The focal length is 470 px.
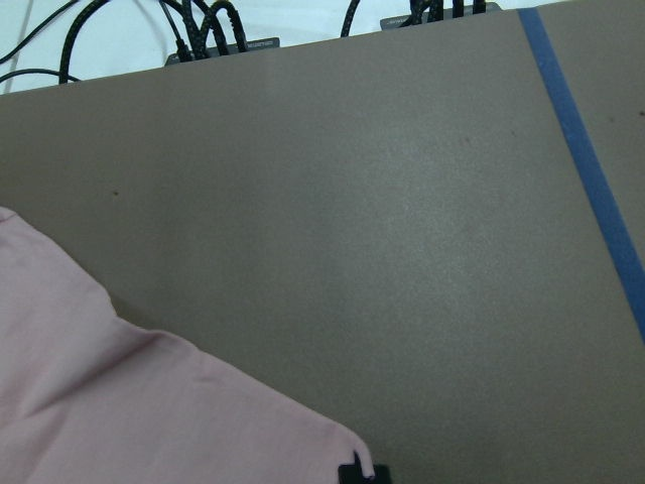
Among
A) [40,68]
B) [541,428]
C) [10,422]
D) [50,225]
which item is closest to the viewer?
[541,428]

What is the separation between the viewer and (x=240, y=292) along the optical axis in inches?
7.75

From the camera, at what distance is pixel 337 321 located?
187mm

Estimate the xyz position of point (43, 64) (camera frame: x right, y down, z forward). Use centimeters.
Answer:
(-25.9, -16.3, 42.9)

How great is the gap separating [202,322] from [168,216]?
0.055 meters

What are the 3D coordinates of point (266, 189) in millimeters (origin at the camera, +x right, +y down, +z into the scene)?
(-27, -24, 217)

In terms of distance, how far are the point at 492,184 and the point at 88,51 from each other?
1.302 feet

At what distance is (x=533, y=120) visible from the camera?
217mm

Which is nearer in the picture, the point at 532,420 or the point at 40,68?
the point at 532,420

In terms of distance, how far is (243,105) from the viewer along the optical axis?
0.790 ft

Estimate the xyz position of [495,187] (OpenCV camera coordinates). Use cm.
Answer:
(7.5, -2.3, 20.5)

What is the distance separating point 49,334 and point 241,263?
0.283 feet

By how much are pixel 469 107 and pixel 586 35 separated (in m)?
0.075

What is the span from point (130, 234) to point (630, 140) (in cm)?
23.0

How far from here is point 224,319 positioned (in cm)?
19.3

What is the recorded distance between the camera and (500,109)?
22.2 cm

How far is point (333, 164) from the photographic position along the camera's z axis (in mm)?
219

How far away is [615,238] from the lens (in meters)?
0.189

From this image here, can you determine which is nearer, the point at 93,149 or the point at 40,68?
the point at 93,149

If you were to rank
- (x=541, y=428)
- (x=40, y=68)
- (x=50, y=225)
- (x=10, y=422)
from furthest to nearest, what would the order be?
(x=40, y=68) > (x=50, y=225) > (x=10, y=422) > (x=541, y=428)

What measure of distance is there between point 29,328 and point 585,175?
249mm

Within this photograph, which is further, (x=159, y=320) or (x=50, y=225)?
(x=50, y=225)

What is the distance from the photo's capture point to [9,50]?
445 mm
